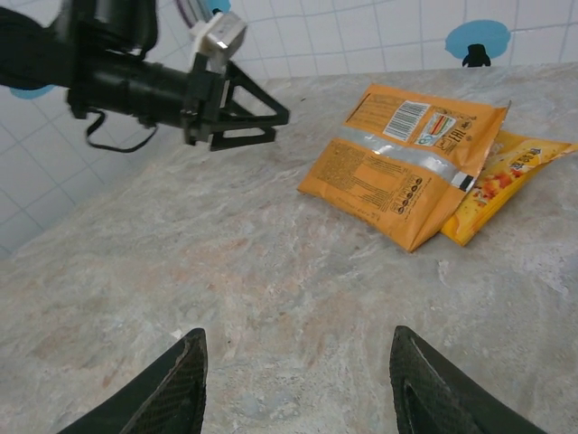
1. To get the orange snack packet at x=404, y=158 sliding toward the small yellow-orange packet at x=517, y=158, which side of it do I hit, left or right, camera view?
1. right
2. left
2. left
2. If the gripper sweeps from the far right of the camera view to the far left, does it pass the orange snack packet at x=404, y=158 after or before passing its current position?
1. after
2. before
2. before
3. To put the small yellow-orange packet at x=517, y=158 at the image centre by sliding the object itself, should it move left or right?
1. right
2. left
2. left
